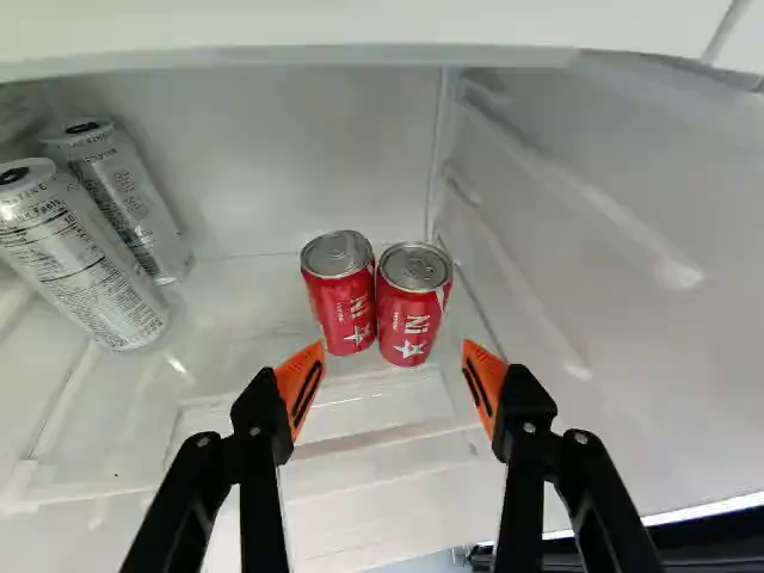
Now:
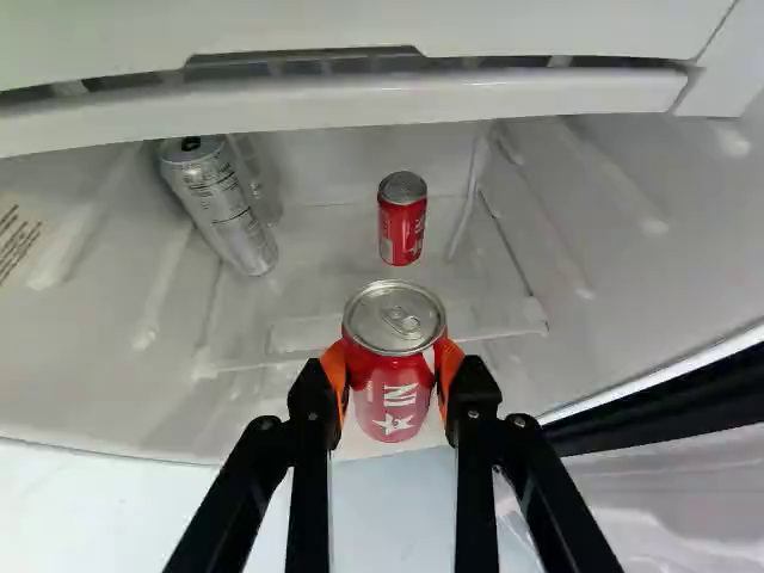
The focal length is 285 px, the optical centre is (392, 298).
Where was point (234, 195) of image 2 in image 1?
[74, 241]
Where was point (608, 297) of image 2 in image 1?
[615, 383]
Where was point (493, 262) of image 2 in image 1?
[458, 320]
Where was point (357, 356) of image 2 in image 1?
moved
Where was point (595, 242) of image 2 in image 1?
[584, 300]
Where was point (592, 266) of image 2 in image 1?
[585, 334]
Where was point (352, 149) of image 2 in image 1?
[282, 190]
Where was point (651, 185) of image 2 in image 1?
[664, 214]
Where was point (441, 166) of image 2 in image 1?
[392, 210]
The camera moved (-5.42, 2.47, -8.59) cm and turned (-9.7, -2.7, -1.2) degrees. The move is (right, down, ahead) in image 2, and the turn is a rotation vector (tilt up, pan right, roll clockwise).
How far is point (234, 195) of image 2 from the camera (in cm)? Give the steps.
Same point in image 1: (74, 241)
Lens distortion: too large to triangulate
Depth by eye ≈ 27.3 cm
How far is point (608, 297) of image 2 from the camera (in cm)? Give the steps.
Same point in image 1: (615, 383)
Lens distortion: small
Without the rotation = (615, 383) rotated by (9.7, 2.7, 1.2) degrees = (627, 339)
Parallax in y = 339 - 297 = 42 px
Pixels from centre = 339 - 298 = 41 px
Depth = (focal length × move down - pixels from centre × move ahead) / parallax = (285 × 2.47 - 41 × (-8.59)) / 42 = (703.95 - (-352.19)) / 42 = 1056.14 / 42 = 25.1 cm
